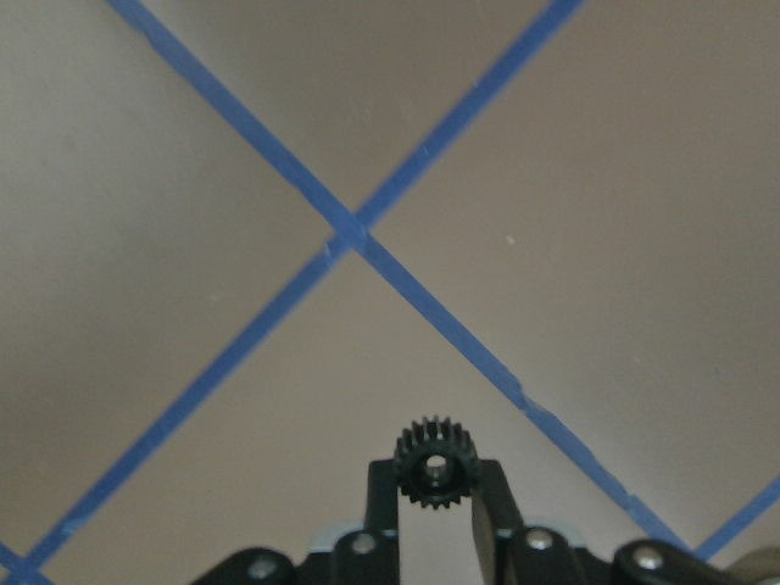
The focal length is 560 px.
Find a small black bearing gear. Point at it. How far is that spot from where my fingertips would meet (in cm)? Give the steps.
Where the fingertips would meet: pixel (435, 500), depth ≈ 16.0 cm
Small black bearing gear: pixel (445, 480), depth ≈ 14.8 cm
Ahead = object depth - fingertip depth = 14.8 - 16.0 = -1.2 cm
Right of the fingertips ≈ 0.2 cm
Down from the fingertips ≈ -1.0 cm
Straight-line distance = sqrt(ahead^2 + right^2 + down^2) = sqrt((-1.2)^2 + 0.2^2 + (-1.0)^2) = 1.6 cm
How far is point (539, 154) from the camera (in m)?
0.245
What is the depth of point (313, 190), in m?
0.248
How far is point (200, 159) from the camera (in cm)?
24.5
